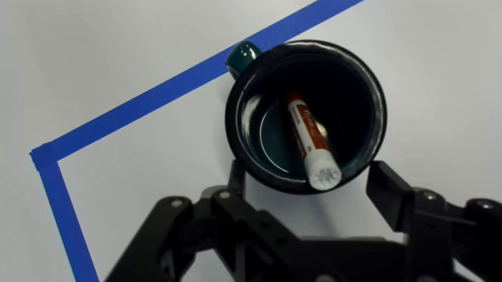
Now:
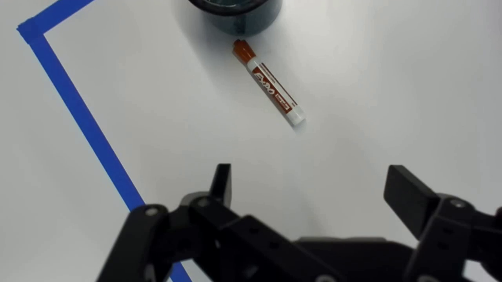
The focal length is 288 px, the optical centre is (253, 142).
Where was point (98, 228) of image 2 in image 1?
out of view
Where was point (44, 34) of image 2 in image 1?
[58, 162]
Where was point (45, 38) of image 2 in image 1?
[58, 166]
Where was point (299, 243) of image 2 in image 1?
on the gripper
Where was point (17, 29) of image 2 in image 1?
[30, 153]
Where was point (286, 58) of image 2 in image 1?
[353, 216]
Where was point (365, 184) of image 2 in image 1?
out of view
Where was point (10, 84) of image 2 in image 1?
[6, 217]
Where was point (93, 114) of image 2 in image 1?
[96, 266]
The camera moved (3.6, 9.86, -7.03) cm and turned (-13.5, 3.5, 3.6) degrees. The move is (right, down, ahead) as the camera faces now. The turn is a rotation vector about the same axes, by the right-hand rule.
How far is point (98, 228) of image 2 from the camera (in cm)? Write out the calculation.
Same point in image 1: out of view, so can't triangulate
Estimated depth ≈ 38.0 cm
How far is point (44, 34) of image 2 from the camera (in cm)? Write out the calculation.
Same point in image 1: (58, 162)
Lens distortion: small
Without the rotation = (58, 162) rotated by (13.5, -3.5, -3.6) degrees = (29, 107)
Parallax in y = 107 - 34 = 73 px
Pixels from centre = 107 - 142 = -35 px
Depth = (focal length · move down - pixels from centre · move ahead) / parallax = (288 · 9.86 - (-35) · (-7.03)) / 73 = (2839.68 - 246.05) / 73 = 2593.63 / 73 = 35.5 cm
